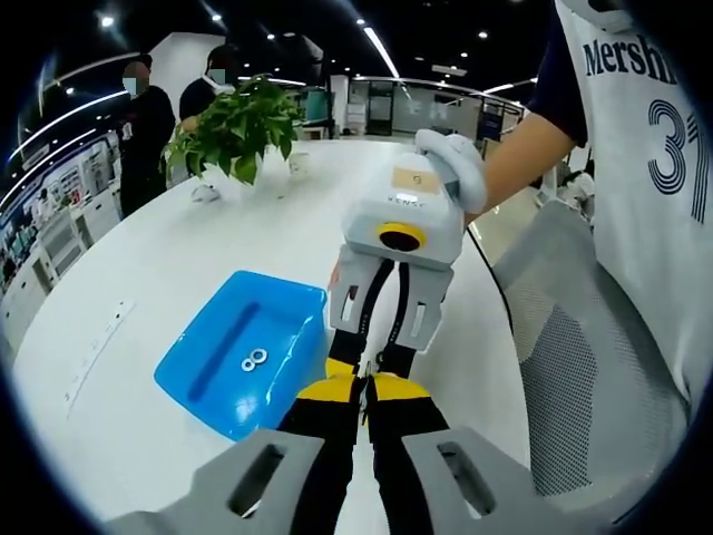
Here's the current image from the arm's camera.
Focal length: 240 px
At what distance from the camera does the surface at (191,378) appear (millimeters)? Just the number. 178
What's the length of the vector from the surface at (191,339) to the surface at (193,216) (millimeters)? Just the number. 485
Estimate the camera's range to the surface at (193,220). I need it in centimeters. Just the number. 49.4
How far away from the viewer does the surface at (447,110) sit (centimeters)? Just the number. 495.3
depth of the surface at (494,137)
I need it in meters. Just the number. 4.781
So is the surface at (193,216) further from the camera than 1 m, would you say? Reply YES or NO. NO
